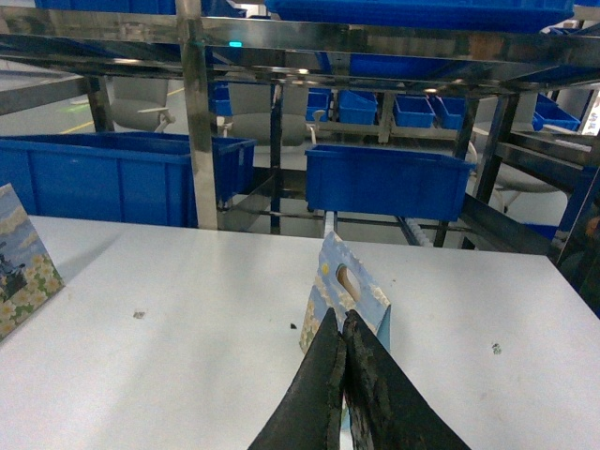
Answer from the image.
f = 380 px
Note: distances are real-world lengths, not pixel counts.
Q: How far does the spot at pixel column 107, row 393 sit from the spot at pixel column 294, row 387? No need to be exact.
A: 410 mm.
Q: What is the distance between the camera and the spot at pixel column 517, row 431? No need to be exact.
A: 377 mm.
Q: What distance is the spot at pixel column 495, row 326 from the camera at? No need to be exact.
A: 506 mm.
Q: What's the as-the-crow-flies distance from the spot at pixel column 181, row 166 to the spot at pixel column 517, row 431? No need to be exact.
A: 669 mm.
